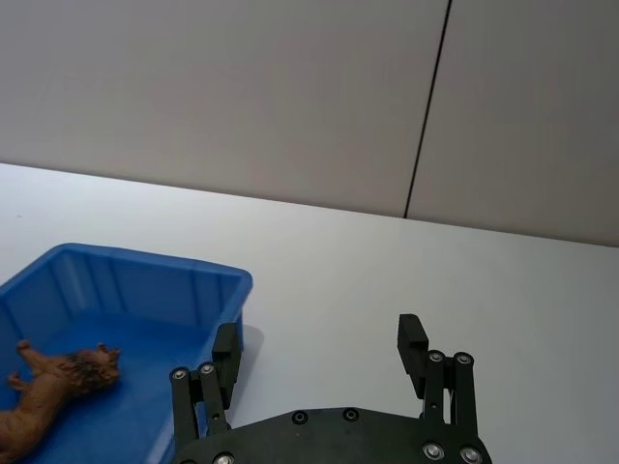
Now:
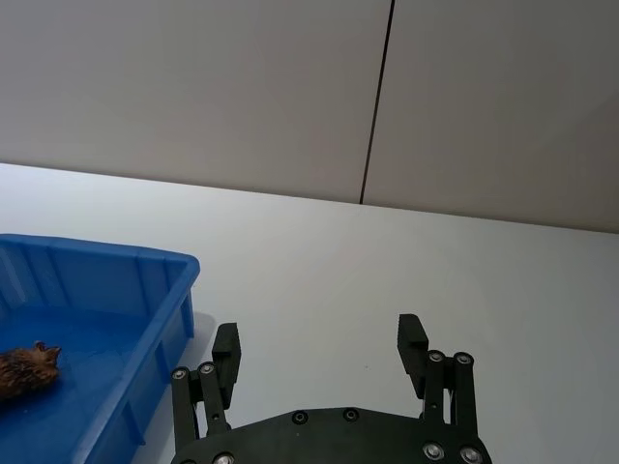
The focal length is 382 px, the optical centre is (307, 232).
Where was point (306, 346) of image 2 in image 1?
[353, 365]
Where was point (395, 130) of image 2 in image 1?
[443, 145]
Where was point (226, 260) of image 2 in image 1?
[272, 273]
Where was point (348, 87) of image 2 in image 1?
[397, 101]
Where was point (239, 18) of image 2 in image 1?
[290, 34]
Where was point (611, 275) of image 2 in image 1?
out of view
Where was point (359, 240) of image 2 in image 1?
[404, 255]
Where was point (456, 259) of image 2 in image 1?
[507, 279]
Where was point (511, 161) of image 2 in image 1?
[567, 178]
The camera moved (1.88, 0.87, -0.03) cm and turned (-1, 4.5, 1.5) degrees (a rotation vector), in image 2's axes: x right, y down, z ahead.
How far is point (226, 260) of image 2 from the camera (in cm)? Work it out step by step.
Match in image 1: (272, 273)
Lens distortion: small
Corrected for the turn = (272, 273) rotated by (1, -4.5, -1.5) degrees = (243, 268)
Parallax in x = 243 − 226 = 17 px
Pixels from centre = 243 − 307 = -64 px
Depth = (focal length × move right − pixels from centre × move ahead) / parallax = (382 × 1.88 − (-64) × (-0.03)) / 17 = (718.16 − 1.92) / 17 = 716.24 / 17 = 42.1 cm
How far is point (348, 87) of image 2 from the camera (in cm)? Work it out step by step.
Match in image 1: (397, 101)
Lens distortion: small
Corrected for the turn = (397, 101) rotated by (1, -4.5, -1.5) degrees = (363, 94)
Parallax in x = 363 − 348 = 15 px
Pixels from centre = 363 − 307 = 56 px
Depth = (focal length × move right − pixels from centre × move ahead) / parallax = (382 × 1.88 − 56 × (-0.03)) / 15 = (718.16 − (-1.68)) / 15 = 719.84 / 15 = 48.0 cm
